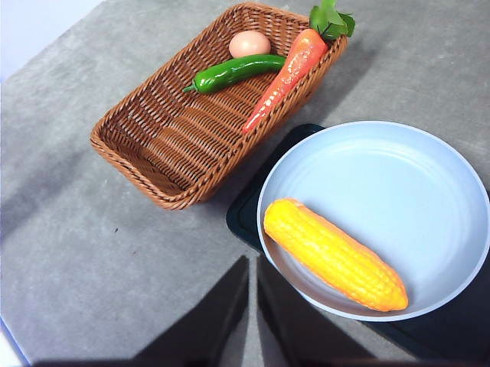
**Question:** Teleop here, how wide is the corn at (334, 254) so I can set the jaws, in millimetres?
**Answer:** About 44 millimetres, judging by the image.

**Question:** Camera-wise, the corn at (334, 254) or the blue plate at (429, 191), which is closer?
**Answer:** Pretty sure it's the corn.

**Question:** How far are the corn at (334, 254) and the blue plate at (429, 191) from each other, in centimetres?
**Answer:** ~12.2 centimetres

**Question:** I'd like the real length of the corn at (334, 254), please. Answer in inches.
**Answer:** My estimate is 5.3 inches.

